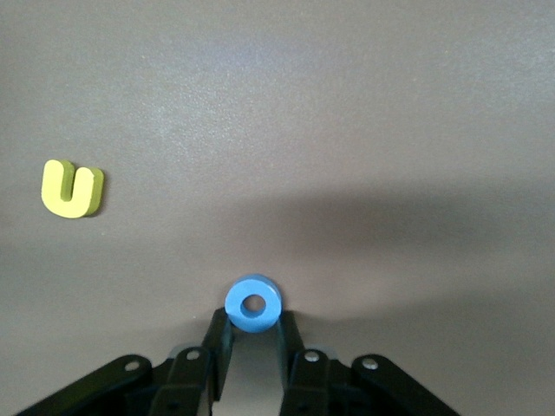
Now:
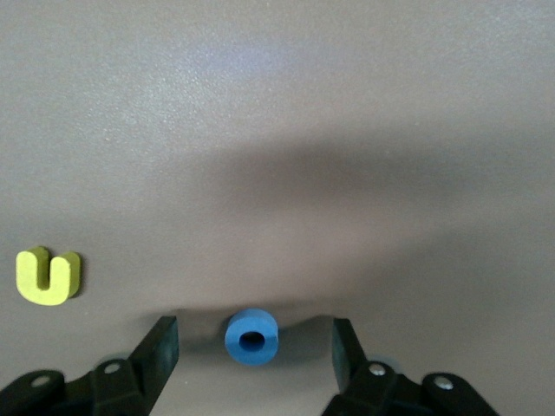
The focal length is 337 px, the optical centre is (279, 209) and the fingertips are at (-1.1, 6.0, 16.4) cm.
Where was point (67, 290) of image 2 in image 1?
[87, 202]
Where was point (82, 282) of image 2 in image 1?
[102, 200]
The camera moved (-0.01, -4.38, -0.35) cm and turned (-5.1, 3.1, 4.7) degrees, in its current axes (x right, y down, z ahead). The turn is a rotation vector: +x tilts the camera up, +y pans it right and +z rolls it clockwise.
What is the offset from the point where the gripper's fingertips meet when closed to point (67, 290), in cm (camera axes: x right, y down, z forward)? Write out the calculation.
Match in image 1: (87, 202)
Lens distortion: small
With the camera's turn undone = (87, 202) rotated by (5.1, -3.1, -4.7) degrees = (60, 188)
Parallax in y = 188 - 290 = -102 px
Pixels from centre = 188 - 209 = -21 px
Depth = (focal length · move down - pixels from centre · move ahead) / parallax = (337 · (-4.38) - (-21) · (-0.35)) / (-102) = (-1476.06 - 7.35) / (-102) = -1483.41 / (-102) = 14.5 cm
Right of the camera = (x - centre x) · depth / focal length = (67 - 279) · 14.5 / 337 = -9.1 cm
Down from the camera = (y - centre y) · depth / focal length = (290 - 209) · 14.5 / 337 = 3.5 cm
From the fingertips = (right, down, depth) - fingertips = (-9.1, 3.5, 14.5) - (-1.1, 6.0, 16.4) = (-8.0, -2.5, -1.9) cm
Would closing now pinch that exact spot? no
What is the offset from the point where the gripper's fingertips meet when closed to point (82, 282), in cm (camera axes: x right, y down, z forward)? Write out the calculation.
Match in image 1: (102, 200)
Lens distortion: small
With the camera's turn undone = (102, 200) rotated by (5.1, -3.1, -4.7) degrees = (76, 185)
Parallax in y = 185 - 282 = -97 px
Pixels from centre = 185 - 209 = -24 px
Depth = (focal length · move down - pixels from centre · move ahead) / parallax = (337 · (-4.38) - (-24) · (-0.35)) / (-97) = (-1476.06 - 8.4) / (-97) = -1484.46 / (-97) = 15.3 cm
Right of the camera = (x - centre x) · depth / focal length = (82 - 279) · 15.3 / 337 = -8.9 cm
Down from the camera = (y - centre y) · depth / focal length = (282 - 209) · 15.3 / 337 = 3.3 cm
From the fingertips = (right, down, depth) - fingertips = (-8.9, 3.3, 15.3) - (-1.1, 6.0, 16.4) = (-7.8, -2.7, -1.1) cm
Would closing now pinch that exact spot? no
